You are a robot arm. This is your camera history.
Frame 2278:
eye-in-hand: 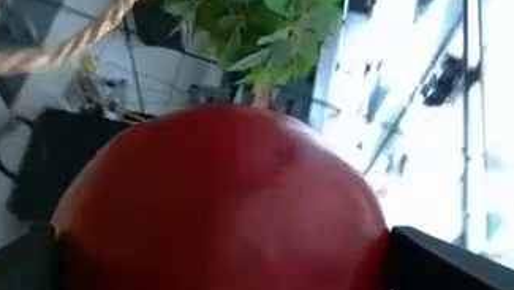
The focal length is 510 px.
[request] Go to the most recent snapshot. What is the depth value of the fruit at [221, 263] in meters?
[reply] 0.09 metres
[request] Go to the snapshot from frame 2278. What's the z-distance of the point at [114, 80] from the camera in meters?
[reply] 4.19 metres
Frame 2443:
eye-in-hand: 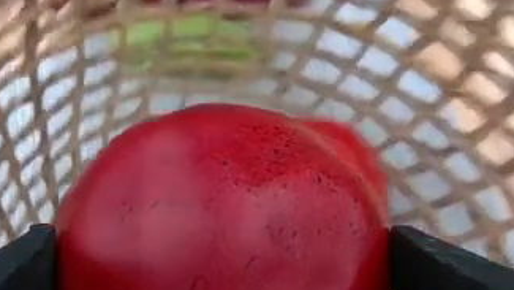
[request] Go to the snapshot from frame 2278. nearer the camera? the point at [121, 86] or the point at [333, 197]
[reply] the point at [333, 197]
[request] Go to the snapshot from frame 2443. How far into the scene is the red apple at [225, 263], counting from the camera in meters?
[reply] 0.09 metres
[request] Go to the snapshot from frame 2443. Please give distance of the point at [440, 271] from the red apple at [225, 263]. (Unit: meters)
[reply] 0.04 metres
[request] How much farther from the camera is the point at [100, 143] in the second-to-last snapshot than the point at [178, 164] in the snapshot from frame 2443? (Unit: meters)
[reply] 2.62 metres
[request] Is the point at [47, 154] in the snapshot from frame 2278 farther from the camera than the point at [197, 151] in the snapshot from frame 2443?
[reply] yes
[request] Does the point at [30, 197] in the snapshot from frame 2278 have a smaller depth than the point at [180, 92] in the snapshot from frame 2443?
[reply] no
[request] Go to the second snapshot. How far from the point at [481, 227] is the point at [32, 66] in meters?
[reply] 0.24 metres
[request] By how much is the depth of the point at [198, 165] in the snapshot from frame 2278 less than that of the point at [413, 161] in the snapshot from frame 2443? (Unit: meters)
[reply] 0.20 metres
